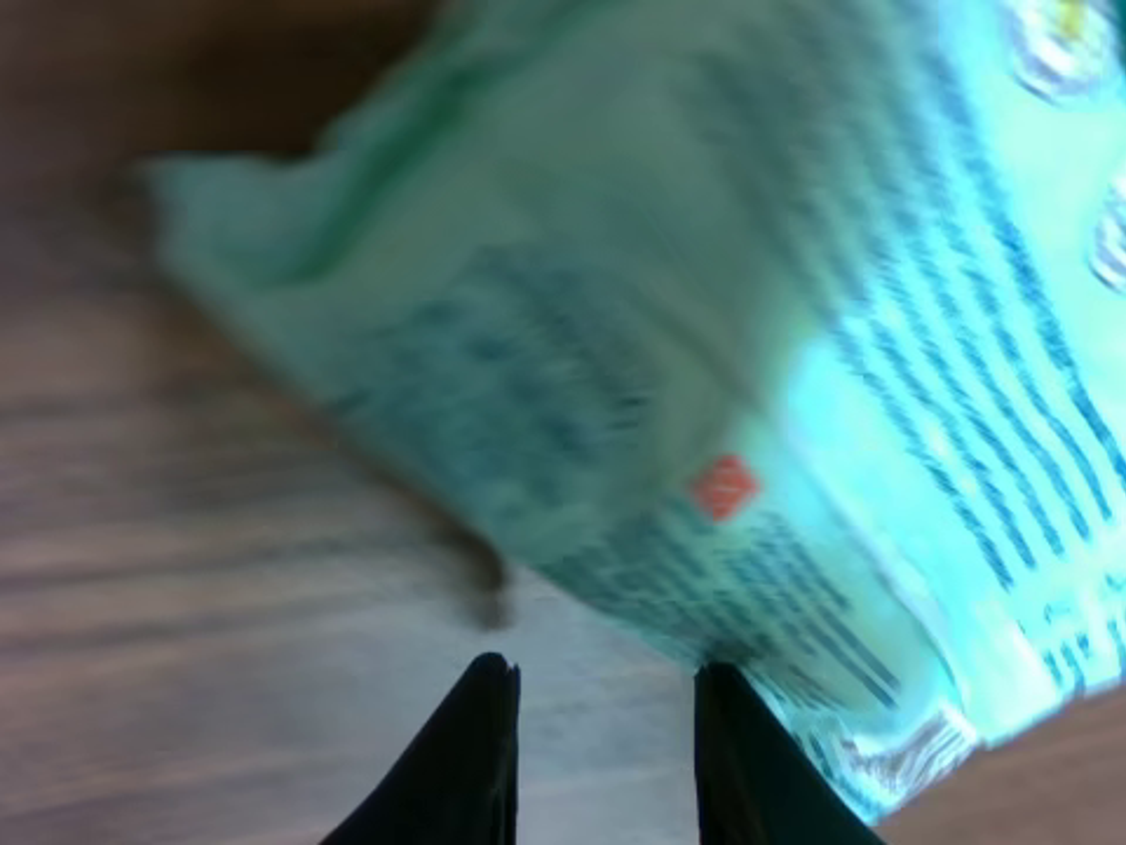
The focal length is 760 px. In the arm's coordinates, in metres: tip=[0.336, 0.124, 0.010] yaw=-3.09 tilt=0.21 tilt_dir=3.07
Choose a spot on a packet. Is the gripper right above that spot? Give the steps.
Packet: pixel (728, 280)
Going straight down, the gripper lands at: (609, 621)
Gap right in the image ≈ 0.011 m
Gap up in the image ≈ 0.053 m
Image right, in the arm's axes = (cos(yaw), sin(yaw)) = (cos(-3.09), sin(-3.09)) = (-0.999, -0.052)
Image up, in the arm's axes = (-sin(yaw), cos(yaw)) = (0.052, -0.999)
Move = gap right × image right + gap up × image up = 0.011 × (-0.999, -0.052) + 0.053 × (0.052, -0.999) = (-0.008, -0.054) m
Target = tip + move = (0.336, 0.124) + (-0.008, -0.054) = (0.328, 0.070) m
Length of the move = √((-0.008)² + (-0.054)²) = 0.055 m
Lined up (within 0.02 m)? 0.055 ≥ 0.02, so no
